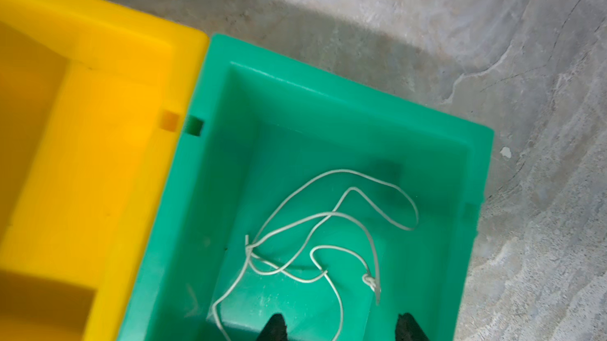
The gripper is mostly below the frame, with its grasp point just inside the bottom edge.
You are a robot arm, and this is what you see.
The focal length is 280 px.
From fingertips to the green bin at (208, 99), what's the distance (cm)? Approximately 8.9 centimeters.
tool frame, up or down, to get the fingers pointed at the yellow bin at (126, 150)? Up.
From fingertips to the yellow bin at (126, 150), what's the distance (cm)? Approximately 16.2 centimeters.
